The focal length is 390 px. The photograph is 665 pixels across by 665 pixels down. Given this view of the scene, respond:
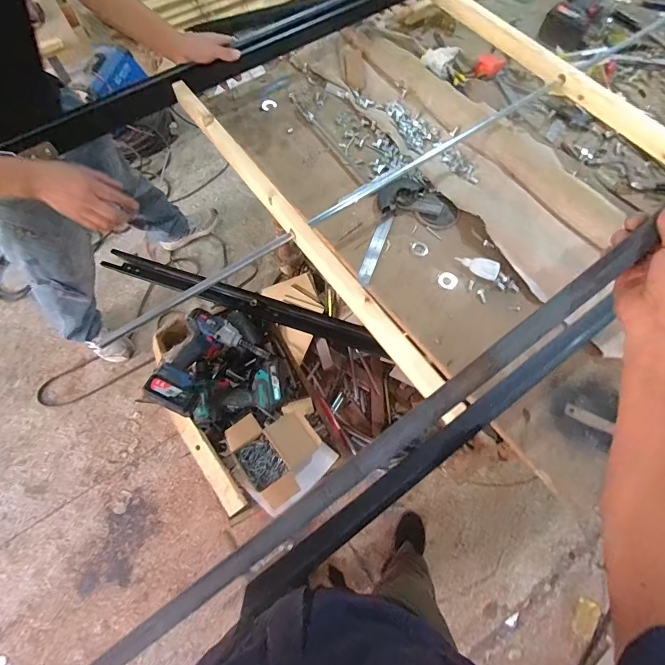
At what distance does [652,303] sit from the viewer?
344 millimetres

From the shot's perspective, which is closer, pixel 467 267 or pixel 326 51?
pixel 467 267

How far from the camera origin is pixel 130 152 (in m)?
2.008

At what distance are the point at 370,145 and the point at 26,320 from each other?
167.9 cm

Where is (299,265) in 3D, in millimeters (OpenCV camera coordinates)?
(-147, -299, 1738)

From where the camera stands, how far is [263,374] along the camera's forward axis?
0.933 meters

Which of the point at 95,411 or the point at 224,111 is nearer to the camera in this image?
the point at 224,111

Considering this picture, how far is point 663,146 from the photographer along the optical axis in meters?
0.821

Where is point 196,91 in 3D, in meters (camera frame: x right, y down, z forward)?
(-0.317, -0.562, 0.908)

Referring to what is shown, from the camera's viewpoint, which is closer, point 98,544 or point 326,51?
point 326,51

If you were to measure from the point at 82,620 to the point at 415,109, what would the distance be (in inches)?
72.95

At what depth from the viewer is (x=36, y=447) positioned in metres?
1.518

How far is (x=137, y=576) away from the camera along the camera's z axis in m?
1.333

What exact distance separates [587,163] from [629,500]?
908 mm

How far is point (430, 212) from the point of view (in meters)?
0.873

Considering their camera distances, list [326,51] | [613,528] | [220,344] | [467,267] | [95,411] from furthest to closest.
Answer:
1. [95,411]
2. [326,51]
3. [220,344]
4. [467,267]
5. [613,528]

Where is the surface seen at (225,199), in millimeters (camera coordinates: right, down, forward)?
(-570, -707, 2071)

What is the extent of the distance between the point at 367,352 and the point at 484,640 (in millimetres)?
1031

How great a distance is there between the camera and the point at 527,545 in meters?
1.387

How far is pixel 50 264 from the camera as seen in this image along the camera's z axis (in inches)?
47.22

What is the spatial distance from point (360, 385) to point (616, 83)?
1226mm

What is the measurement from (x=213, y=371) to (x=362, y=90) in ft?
2.749

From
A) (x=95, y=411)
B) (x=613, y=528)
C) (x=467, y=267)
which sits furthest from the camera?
(x=95, y=411)
